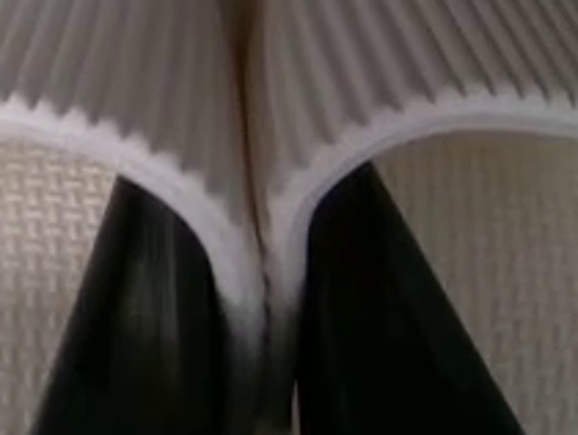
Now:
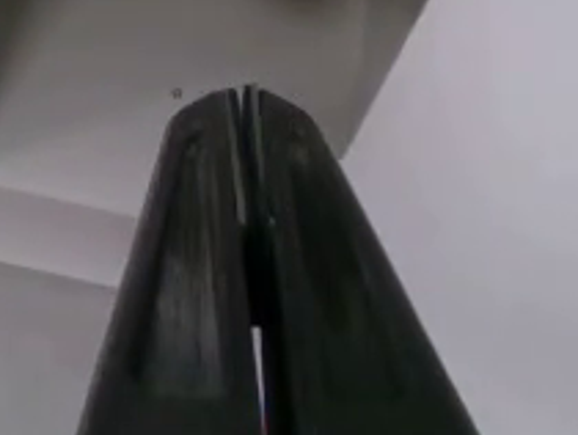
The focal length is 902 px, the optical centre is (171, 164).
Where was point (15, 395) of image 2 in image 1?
out of view
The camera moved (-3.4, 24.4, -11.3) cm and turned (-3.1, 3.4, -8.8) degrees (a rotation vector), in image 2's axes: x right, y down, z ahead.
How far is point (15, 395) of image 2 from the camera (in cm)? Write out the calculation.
Same point in image 1: out of view, so can't triangulate
Estimated depth ~ 70.5 cm
